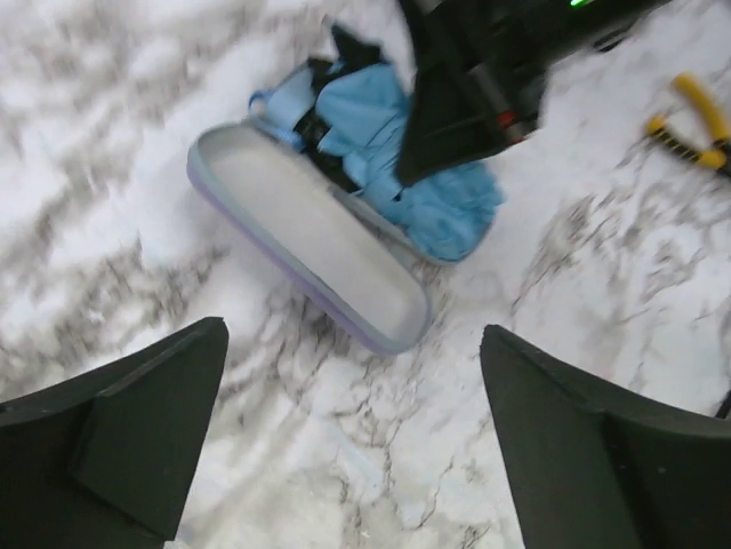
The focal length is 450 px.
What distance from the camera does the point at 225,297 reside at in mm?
302

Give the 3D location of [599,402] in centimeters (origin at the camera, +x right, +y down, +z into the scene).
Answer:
(4.3, 2.3, 8.3)

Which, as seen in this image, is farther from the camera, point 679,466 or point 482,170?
point 482,170

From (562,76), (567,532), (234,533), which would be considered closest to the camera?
(567,532)

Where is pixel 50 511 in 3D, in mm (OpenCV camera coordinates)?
(-50, 36, 70)

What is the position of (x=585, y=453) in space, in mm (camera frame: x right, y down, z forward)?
(38, 30, 78)

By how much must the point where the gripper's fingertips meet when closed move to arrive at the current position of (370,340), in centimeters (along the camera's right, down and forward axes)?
(0.8, 1.8, 12.3)

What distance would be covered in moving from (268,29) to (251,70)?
0.039 m

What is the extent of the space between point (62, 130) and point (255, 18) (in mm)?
161

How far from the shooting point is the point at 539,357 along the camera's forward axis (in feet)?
0.363

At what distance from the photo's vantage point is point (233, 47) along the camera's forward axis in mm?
332

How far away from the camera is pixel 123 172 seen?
299 mm

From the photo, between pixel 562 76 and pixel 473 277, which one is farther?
pixel 562 76

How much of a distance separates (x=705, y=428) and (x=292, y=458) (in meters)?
0.266

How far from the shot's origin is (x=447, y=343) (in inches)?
13.17

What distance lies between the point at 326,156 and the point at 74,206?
0.548 ft

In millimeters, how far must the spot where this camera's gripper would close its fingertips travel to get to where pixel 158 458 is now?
67

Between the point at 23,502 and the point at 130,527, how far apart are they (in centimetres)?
3.4

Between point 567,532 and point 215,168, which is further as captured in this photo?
point 215,168

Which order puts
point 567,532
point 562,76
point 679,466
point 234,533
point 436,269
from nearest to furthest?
point 679,466
point 567,532
point 234,533
point 436,269
point 562,76

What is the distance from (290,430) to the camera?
29.8cm

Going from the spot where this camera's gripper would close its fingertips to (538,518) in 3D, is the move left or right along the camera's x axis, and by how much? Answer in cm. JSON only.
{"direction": "right", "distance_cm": 4.4}

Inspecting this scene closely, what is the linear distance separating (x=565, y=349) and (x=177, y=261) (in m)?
0.300

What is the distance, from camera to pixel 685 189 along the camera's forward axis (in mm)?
417

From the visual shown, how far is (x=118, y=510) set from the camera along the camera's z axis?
8.7cm

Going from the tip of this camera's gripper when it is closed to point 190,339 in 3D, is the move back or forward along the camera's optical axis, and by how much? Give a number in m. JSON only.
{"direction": "back", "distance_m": 0.027}

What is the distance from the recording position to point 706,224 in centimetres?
41.5
